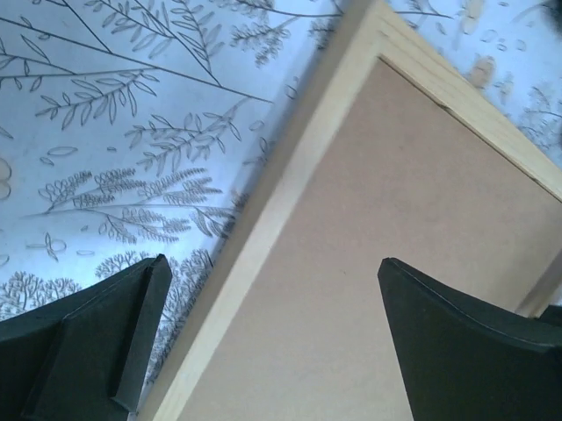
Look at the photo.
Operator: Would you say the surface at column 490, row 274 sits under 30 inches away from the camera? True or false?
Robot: true
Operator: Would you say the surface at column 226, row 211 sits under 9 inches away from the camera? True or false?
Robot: true
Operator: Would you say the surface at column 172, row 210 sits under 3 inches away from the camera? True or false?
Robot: false
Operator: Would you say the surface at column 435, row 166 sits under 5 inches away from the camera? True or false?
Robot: false
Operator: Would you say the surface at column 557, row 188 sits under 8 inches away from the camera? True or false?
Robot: false
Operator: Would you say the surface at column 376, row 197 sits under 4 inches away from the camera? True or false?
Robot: false
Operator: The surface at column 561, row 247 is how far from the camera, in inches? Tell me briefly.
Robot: 14.6 inches, roughly.
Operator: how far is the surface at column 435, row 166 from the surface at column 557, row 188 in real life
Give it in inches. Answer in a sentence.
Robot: The distance is about 5.8 inches.
